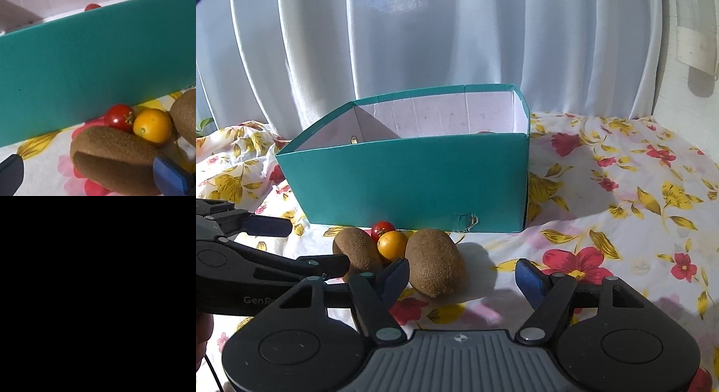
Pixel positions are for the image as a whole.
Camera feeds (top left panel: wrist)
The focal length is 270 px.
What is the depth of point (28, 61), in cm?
17.9
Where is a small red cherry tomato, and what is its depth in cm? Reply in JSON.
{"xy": [119, 116], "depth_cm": 21.3}
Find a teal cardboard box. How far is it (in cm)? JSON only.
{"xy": [72, 79], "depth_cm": 20.1}
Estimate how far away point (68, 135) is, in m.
0.24
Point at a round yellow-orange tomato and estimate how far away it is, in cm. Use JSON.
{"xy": [153, 126], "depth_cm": 20.0}
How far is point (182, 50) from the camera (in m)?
0.21
